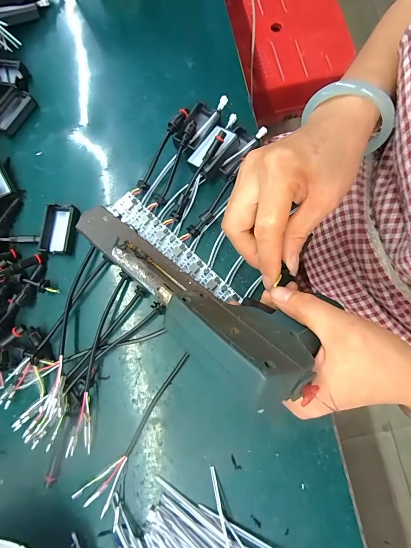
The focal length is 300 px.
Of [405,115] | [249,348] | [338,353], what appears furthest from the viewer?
[405,115]

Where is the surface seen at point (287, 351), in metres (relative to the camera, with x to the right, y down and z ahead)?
(0.047, 0.044, 0.175)

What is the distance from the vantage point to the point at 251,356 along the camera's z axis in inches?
6.21

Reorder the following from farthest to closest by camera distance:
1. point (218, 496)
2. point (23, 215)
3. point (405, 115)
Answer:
point (23, 215) → point (218, 496) → point (405, 115)

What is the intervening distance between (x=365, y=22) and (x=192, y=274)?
4.707 feet

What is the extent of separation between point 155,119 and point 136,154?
1.89 inches

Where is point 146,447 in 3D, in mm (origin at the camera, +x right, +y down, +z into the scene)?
(-54, 158, 278)

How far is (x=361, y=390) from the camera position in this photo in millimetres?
191

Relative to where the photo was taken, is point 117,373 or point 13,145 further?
point 13,145

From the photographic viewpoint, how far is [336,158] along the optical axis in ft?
0.661

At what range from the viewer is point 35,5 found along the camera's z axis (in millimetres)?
349

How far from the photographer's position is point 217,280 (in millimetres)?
300

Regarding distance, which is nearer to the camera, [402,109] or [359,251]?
[402,109]

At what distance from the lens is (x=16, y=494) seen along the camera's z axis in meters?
0.273

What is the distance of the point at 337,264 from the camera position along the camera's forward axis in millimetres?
353

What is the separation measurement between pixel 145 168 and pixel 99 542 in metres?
0.355

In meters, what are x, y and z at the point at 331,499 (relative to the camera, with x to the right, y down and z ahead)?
(0.108, 0.194, 0.265)

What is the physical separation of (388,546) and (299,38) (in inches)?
51.27

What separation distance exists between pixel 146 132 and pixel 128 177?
0.058 m

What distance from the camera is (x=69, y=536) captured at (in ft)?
0.866

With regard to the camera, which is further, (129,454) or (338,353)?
(129,454)

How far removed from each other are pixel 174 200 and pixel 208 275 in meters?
0.087

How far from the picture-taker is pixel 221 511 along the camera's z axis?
0.869ft
